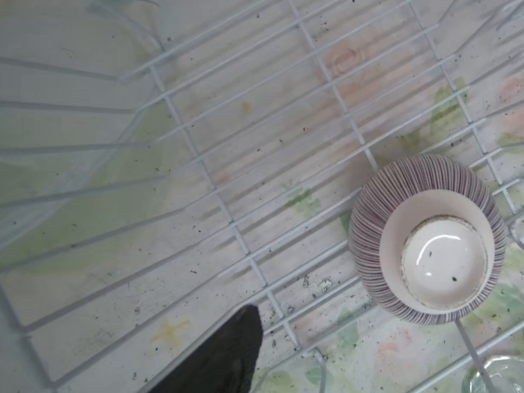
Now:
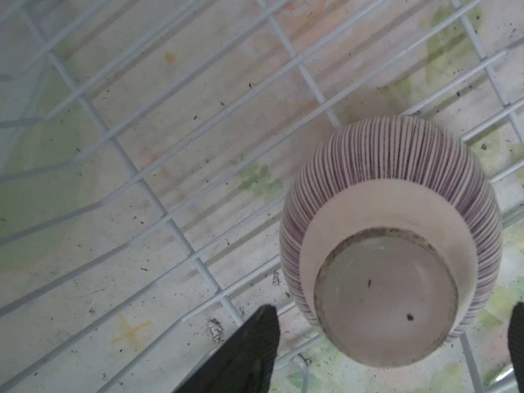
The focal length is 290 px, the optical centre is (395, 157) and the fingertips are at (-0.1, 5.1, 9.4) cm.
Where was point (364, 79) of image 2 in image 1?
[393, 130]
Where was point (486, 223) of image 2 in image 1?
[499, 224]
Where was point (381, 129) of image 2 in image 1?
[432, 160]
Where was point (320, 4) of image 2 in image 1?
[360, 78]
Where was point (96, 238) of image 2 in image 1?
[156, 243]
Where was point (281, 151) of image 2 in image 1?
[322, 178]
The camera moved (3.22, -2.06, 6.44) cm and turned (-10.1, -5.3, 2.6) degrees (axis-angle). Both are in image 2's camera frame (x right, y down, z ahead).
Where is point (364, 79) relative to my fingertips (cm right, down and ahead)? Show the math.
Same point in image 1: (393, 130)
Lens distortion: small
Without the rotation = (393, 130) rotated by (10.1, 5.3, -2.6) degrees = (418, 76)
Shift in x = 418 − 364 = 54 px
Pixels from centre = 418 − 395 = 23 px
Depth = (focal length × move right − pixels from centre × move ahead) / shift = (290 × 3.22 − 23 × 6.44) / 54 = (933.8 − 148.12) / 54 = 785.68 / 54 = 14.5 cm
Right of the camera ≈ -1.6 cm
Down from the camera ≈ -3.7 cm
Offset = (right, down, depth) − fingertips = (-1.6, -3.7, 14.5) − (-0.1, 5.1, 9.4) = (-1.5, -8.8, 5.1) cm
Is that point where the fingertips would close? no
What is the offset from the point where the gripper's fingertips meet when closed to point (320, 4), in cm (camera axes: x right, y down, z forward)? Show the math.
Same point in image 1: (360, 78)
Lens distortion: small
Without the rotation = (360, 78) rotated by (10.1, 5.3, -2.6) degrees = (381, 22)
Shift in x = 381 − 320 = 61 px
Pixels from centre = 381 − 395 = -14 px
Depth = (focal length × move right − pixels from centre × move ahead) / shift = (290 × 3.22 − (-14) × 6.44) / 61 = (933.8 − (-90.16)) / 61 = 1023.96 / 61 = 16.8 cm
Right of the camera ≈ -4.3 cm
Down from the camera ≈ -8.3 cm
Offset = (right, down, depth) − fingertips = (-4.3, -8.3, 16.8) − (-0.1, 5.1, 9.4) = (-4.2, -13.4, 7.4) cm
Is that point where the fingertips would close? no
